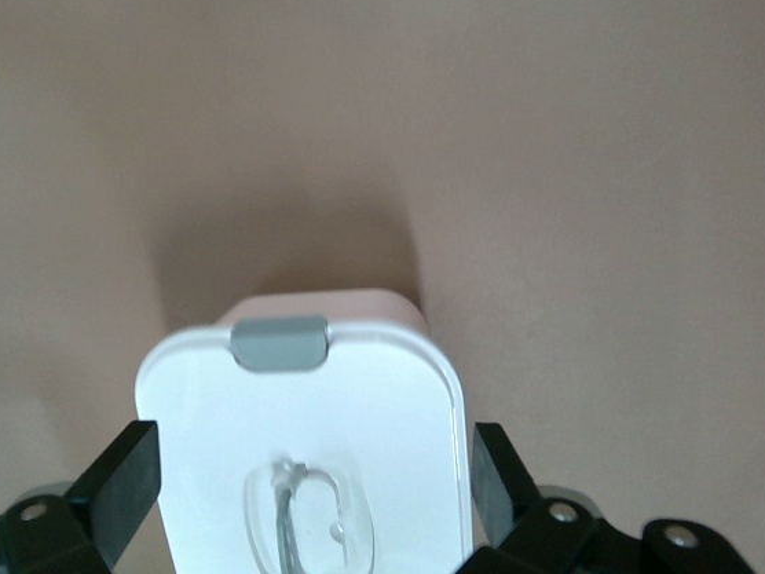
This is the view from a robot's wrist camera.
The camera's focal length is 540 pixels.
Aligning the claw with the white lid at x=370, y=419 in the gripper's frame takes 1.0 inches right and 2.8 inches down.
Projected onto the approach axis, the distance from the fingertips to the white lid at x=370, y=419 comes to 7.7 inches.
